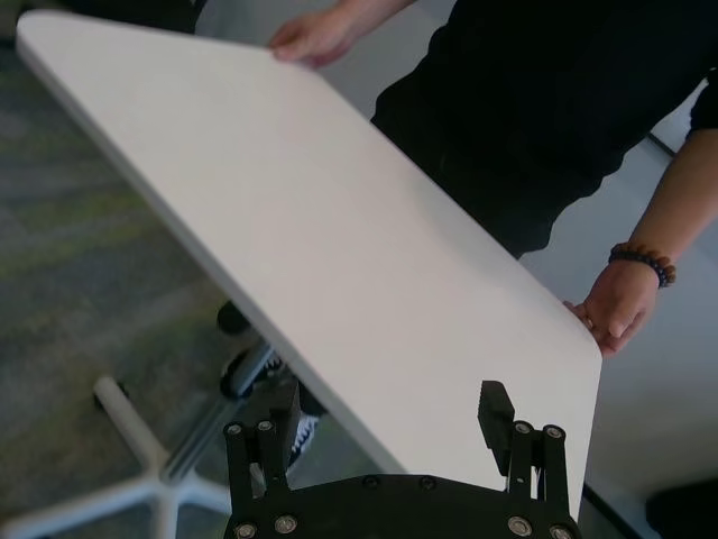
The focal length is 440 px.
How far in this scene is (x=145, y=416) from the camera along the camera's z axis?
0.98 m

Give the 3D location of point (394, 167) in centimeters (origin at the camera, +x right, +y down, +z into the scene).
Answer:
(4.6, -13.5, 57.6)

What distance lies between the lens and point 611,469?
5.147 ft

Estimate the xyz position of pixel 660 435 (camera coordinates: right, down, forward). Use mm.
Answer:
(994, 538, 1445)

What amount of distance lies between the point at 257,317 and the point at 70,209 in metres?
1.22

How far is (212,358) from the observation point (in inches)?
46.13

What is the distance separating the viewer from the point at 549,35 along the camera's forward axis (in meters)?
0.57

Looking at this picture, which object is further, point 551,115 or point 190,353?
point 190,353

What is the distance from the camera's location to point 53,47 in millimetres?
359

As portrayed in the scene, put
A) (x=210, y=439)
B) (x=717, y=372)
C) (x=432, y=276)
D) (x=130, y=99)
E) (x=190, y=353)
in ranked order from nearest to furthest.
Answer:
(x=130, y=99) < (x=432, y=276) < (x=210, y=439) < (x=190, y=353) < (x=717, y=372)

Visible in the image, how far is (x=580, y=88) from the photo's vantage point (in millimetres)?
579

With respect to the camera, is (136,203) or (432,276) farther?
(136,203)

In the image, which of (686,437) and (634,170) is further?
(686,437)

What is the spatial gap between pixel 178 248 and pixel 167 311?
0.826 ft

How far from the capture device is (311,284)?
33.2cm

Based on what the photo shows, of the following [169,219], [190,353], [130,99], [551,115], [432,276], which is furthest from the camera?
[190,353]

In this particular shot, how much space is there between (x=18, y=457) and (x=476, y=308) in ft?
2.91

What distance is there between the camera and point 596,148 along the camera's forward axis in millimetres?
623

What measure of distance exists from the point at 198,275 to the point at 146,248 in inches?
6.48

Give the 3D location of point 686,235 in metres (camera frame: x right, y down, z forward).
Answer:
(0.407, -0.046, 0.545)

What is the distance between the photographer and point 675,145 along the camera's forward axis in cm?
117.6

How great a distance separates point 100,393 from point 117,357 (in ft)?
0.50

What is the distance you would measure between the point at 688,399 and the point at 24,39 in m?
1.75
